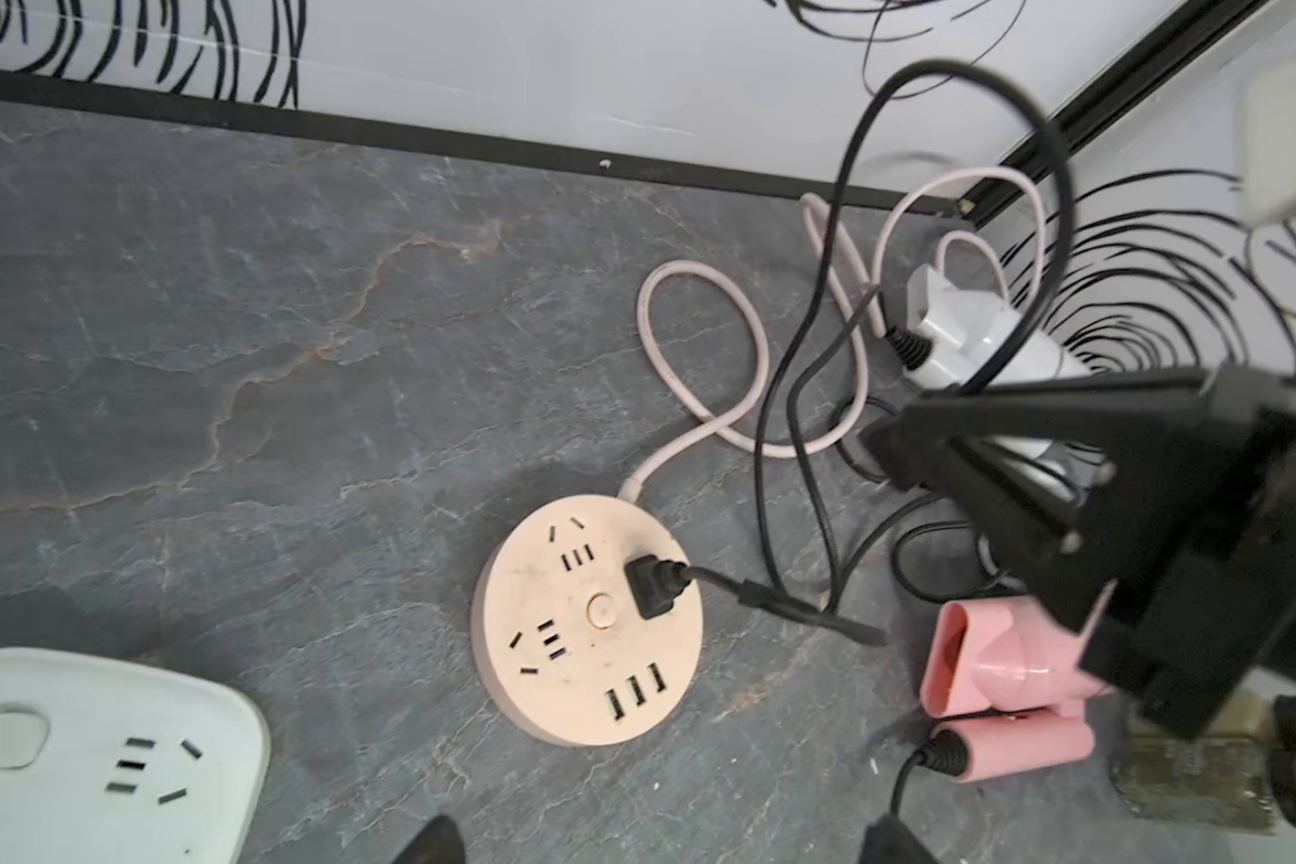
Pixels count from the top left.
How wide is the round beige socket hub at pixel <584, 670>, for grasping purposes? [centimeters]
11.0

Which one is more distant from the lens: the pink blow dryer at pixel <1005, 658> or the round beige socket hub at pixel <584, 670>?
pink blow dryer

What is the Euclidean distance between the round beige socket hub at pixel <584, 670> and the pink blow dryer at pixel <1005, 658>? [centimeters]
25.8

